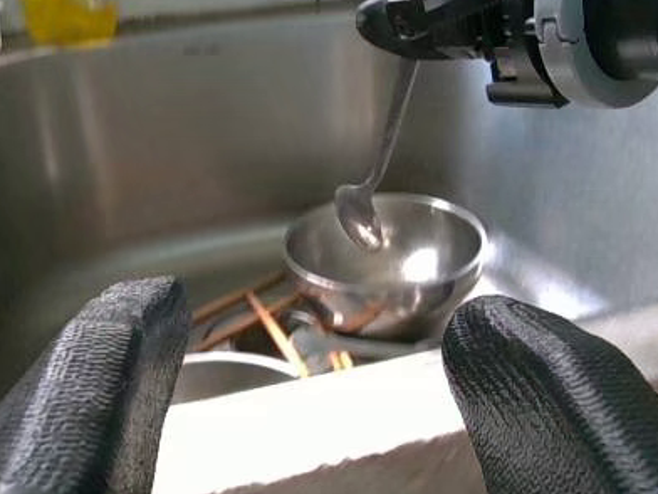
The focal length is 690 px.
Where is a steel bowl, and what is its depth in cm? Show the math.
Pixel: (398, 293)
Edges: (284, 253), (479, 275)
Span in the image = √((479 − 284)² + (275 − 253)²) = 196 px
Real span ≈ 14.1 cm
Distance = focal length × real span / span in the image = 690 × 14.1 / 196 = 49.6 cm
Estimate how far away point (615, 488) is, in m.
0.063
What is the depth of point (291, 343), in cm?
48.8
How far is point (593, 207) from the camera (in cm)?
45.5
